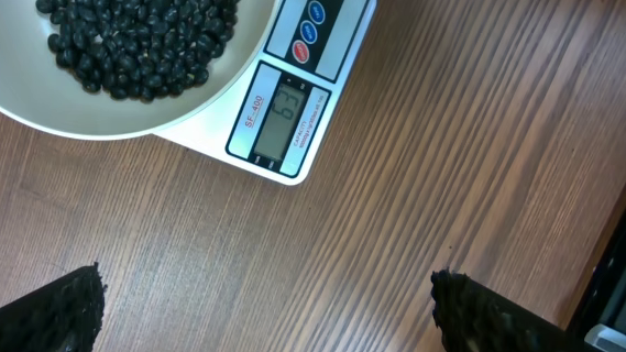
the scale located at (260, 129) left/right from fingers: left: 1 cm
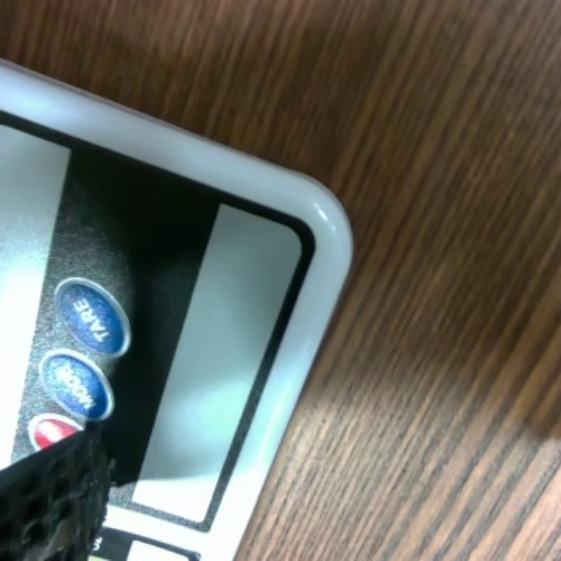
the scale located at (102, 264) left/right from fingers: left: 4 cm
